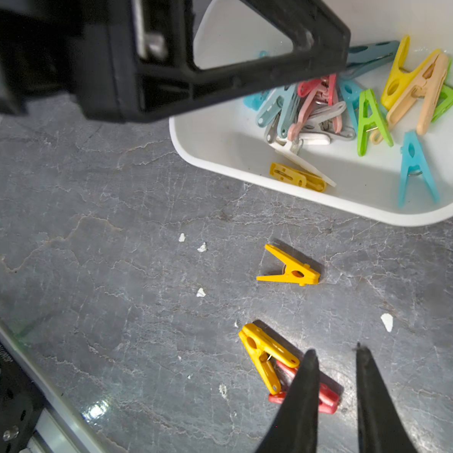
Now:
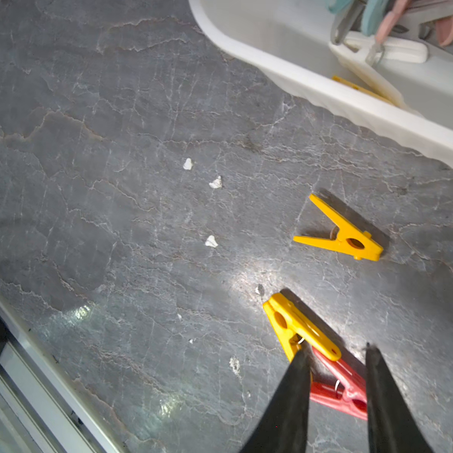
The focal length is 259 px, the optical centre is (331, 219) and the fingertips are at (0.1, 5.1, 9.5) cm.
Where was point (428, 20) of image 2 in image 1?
[322, 121]
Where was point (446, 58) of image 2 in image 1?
[342, 139]
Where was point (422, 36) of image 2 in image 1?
[324, 129]
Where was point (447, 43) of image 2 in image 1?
[338, 131]
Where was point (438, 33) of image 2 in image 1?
[333, 125]
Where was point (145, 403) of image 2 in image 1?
[154, 440]
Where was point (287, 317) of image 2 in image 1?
[256, 340]
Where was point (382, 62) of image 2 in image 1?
[304, 147]
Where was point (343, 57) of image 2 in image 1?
[276, 149]
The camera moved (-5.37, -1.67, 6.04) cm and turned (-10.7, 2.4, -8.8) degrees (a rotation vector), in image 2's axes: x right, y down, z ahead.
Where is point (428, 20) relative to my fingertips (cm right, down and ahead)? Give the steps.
In image 1: (322, 121)
Lens distortion: small
Without the rotation = (322, 121) rotated by (10.7, -2.4, 8.8) degrees = (330, 60)
Parallax in x = 330 - 428 = -98 px
Pixels from centre = 330 - 331 = -1 px
Depth = (focal length × move right - pixels from centre × move ahead) / parallax = (259 × (-5.37) - (-1) × 6.04) / (-98) = (-1390.83 - (-6.04)) / (-98) = -1384.79 / (-98) = 14.1 cm
Right of the camera ≈ 5.3 cm
Down from the camera ≈ -10.1 cm
Offset = (right, down, depth) - fingertips = (5.3, -10.1, 14.1) - (0.1, 5.1, 9.5) = (5.2, -15.2, 4.6) cm
If I closed now, would that point be between the fingertips? no
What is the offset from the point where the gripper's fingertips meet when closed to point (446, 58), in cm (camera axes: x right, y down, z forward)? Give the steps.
In image 1: (342, 139)
Lens distortion: small
Without the rotation = (342, 139) rotated by (10.7, -2.4, 8.8) degrees = (349, 85)
Parallax in x = 349 - 446 = -97 px
Pixels from centre = 349 - 331 = 18 px
Depth = (focal length × move right - pixels from centre × move ahead) / parallax = (259 × (-5.37) - 18 × 6.04) / (-97) = (-1390.83 - 108.72) / (-97) = -1499.55 / (-97) = 15.5 cm
Right of the camera ≈ 6.9 cm
Down from the camera ≈ -9.0 cm
Offset = (right, down, depth) - fingertips = (6.9, -9.0, 15.5) - (0.1, 5.1, 9.5) = (6.8, -14.1, 6.0) cm
If I closed now, would that point be between the fingertips? no
